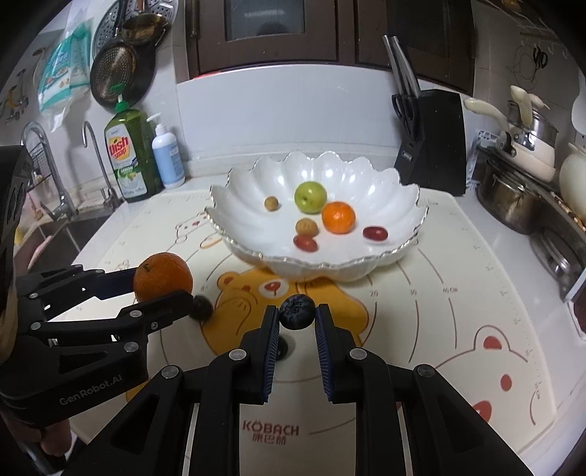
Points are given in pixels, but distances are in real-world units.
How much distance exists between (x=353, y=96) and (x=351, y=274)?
1.348 ft

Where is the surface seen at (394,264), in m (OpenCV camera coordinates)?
(0.125, 0.016, 0.268)

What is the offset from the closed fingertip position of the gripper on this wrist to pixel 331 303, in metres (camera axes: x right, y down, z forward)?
(0.036, 0.017, 0.101)

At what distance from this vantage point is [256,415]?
0.479 ft

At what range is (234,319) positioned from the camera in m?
0.217

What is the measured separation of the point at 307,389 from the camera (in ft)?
0.536

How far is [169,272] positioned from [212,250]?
0.171 meters

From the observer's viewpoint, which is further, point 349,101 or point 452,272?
point 349,101

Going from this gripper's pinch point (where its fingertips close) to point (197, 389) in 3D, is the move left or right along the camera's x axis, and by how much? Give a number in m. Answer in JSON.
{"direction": "left", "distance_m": 0.034}

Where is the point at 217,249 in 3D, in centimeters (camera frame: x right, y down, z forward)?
(-10.9, -0.4, 29.9)

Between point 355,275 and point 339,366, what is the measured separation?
0.450 feet

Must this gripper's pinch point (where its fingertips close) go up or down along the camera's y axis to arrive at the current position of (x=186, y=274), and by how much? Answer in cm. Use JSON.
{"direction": "up", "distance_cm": 2.1}

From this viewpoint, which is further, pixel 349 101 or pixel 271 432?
pixel 349 101

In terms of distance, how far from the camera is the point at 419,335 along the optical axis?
0.631 ft

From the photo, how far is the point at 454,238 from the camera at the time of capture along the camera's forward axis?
303mm

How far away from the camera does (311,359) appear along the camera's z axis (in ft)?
0.606

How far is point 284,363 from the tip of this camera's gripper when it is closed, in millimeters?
83

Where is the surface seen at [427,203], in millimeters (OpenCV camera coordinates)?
(258, -95, 385)

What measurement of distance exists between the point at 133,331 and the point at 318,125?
498mm

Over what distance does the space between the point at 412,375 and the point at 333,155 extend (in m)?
0.385

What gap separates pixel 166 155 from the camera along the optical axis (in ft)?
1.345

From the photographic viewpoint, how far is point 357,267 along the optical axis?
184mm

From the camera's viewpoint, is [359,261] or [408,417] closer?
[408,417]

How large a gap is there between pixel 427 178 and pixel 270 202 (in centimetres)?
32.0

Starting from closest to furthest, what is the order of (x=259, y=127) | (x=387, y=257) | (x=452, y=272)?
(x=387, y=257), (x=452, y=272), (x=259, y=127)

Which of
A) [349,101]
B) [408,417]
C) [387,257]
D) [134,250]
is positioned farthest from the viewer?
[349,101]

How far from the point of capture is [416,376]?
0.194 ft
